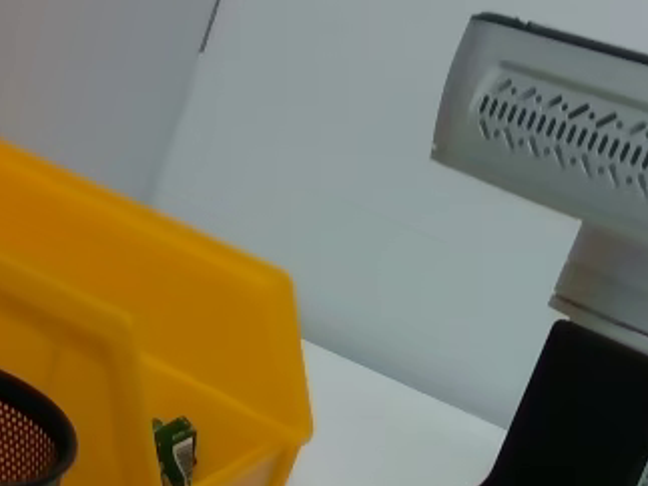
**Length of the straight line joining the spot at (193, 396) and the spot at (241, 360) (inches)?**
1.1 in.

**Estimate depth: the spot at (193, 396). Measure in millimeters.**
529 mm.

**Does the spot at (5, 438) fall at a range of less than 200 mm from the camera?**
Nope.

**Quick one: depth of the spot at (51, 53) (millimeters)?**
686 mm.

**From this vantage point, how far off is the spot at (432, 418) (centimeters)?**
79.7 cm.

